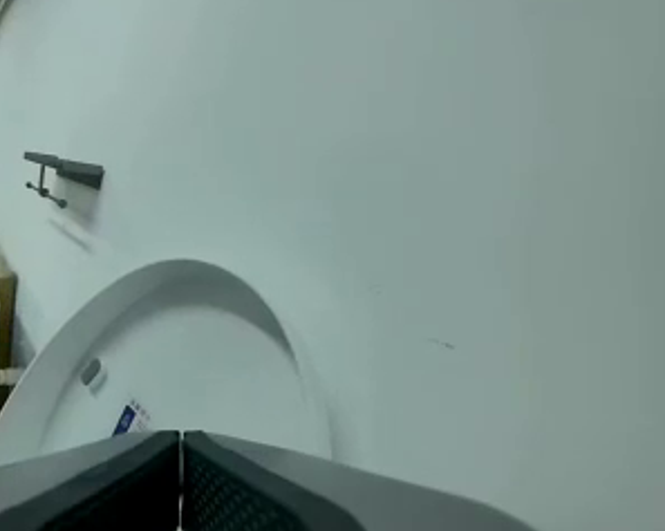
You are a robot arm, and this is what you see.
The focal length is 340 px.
Prompt: Guess how far the surface at (x=115, y=258) is from the lens. Use inches. Roughly is fine. Tell me briefly.
Response: The camera is 20 inches from the surface at (x=115, y=258).

Prompt: distance from camera to the surface at (x=392, y=350)? Use inches. Roughly is fine. Tell me briefly.
Response: Somewhere near 12 inches.

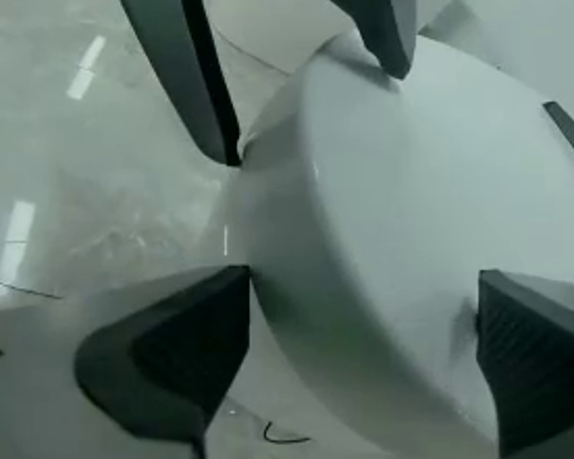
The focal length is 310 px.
Prompt: Guess how far the surface at (x=548, y=69) is from the lens. Use inches. Roughly is fine. Tell me briefly.
Response: The camera is 21 inches from the surface at (x=548, y=69).

Prompt: distance from camera to the surface at (x=105, y=167)? Use inches. Roughly is fine. Tell me briefly.
Response: Somewhere near 20 inches.

